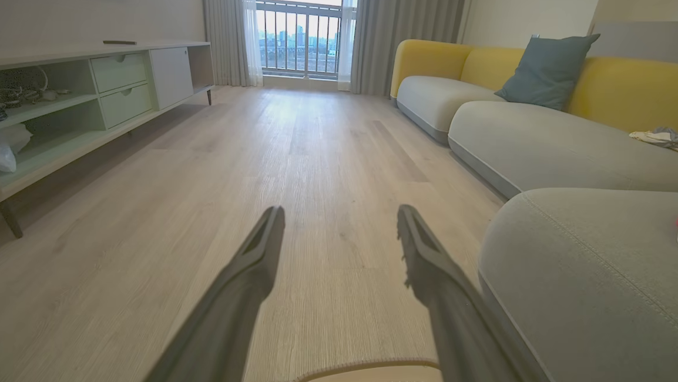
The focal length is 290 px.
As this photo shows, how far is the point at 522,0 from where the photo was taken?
7.517 feet

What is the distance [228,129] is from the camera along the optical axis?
6.295 ft

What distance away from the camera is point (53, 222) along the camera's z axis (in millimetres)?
959

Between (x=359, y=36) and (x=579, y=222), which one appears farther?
(x=359, y=36)

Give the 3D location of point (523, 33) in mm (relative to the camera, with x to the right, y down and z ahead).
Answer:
(1568, -1339, 2300)

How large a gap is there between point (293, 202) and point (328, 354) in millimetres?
643

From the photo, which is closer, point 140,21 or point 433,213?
point 433,213

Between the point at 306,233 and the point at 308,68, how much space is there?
2964 millimetres

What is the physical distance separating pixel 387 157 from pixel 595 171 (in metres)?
0.981

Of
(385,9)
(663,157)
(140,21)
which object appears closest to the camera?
(663,157)

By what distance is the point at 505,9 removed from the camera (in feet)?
8.248

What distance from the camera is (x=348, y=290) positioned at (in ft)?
2.573

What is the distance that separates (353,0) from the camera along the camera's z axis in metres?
3.111

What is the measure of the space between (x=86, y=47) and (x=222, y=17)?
225.3 cm

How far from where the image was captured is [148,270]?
0.808m

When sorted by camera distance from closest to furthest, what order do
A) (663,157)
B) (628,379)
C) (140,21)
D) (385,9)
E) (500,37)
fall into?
(628,379) < (663,157) < (140,21) < (500,37) < (385,9)

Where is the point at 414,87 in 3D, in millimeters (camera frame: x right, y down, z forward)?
(625, -861, 2339)

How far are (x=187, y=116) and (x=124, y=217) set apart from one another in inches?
52.83

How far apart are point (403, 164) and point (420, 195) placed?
34.4 cm

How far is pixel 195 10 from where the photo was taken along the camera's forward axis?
8.855ft

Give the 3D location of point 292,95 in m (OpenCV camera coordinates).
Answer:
(-0.497, -1.011, 3.032)

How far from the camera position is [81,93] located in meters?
1.085

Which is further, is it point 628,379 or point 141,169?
point 141,169
